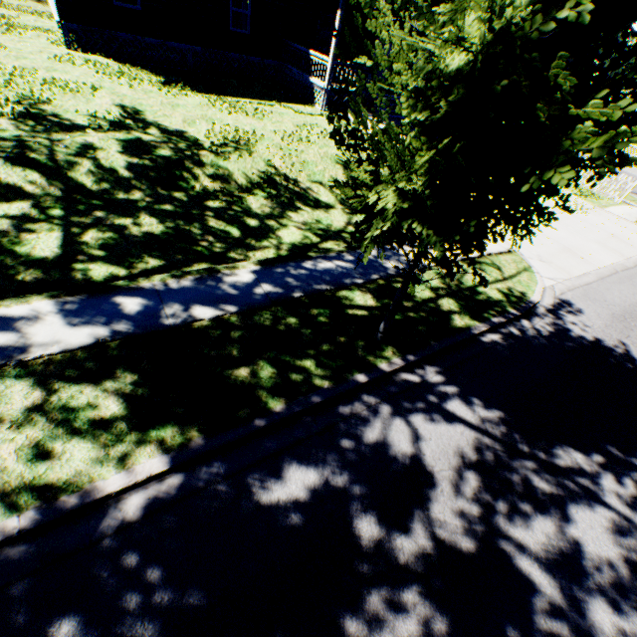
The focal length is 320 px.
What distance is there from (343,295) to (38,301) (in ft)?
16.6

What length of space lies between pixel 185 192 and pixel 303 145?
481 centimetres

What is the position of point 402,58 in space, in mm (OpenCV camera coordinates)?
(761, -2354, 2881)

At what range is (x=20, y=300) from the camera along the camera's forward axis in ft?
15.7

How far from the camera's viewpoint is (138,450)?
366 centimetres

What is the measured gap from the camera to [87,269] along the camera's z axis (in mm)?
5668

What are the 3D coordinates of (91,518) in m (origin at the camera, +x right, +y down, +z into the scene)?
(-2.31, 2.03, 3.24)

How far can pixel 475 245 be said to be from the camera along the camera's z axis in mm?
3471

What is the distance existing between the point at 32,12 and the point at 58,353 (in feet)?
82.9

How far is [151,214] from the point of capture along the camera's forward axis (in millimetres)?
7164

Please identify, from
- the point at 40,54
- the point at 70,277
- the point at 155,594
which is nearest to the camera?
the point at 155,594

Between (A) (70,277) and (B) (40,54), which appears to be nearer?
(A) (70,277)

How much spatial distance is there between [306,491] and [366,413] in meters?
1.44

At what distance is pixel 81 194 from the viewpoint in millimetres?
7020

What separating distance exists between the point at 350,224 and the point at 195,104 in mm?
7757

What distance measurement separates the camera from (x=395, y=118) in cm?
1733

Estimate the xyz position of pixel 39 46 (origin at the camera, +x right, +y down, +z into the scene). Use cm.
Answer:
(-1159, -1130, 1323)

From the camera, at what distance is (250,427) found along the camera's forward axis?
13.5 ft

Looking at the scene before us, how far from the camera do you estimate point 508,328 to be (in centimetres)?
706

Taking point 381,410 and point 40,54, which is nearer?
point 381,410

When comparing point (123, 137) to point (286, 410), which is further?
point (123, 137)

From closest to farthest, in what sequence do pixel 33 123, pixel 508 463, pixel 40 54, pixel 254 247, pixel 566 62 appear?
pixel 566 62 → pixel 508 463 → pixel 254 247 → pixel 33 123 → pixel 40 54

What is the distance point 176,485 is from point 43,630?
137cm
